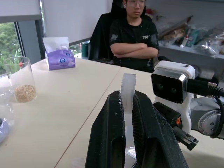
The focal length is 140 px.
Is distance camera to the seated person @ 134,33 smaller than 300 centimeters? yep
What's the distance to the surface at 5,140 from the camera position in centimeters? 28.7 centimeters
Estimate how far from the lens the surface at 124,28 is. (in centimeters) 107.3 centimeters
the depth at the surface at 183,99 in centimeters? 16.7 centimeters
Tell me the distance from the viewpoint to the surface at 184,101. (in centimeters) 17.8 centimeters
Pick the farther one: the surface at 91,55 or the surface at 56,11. the surface at 91,55
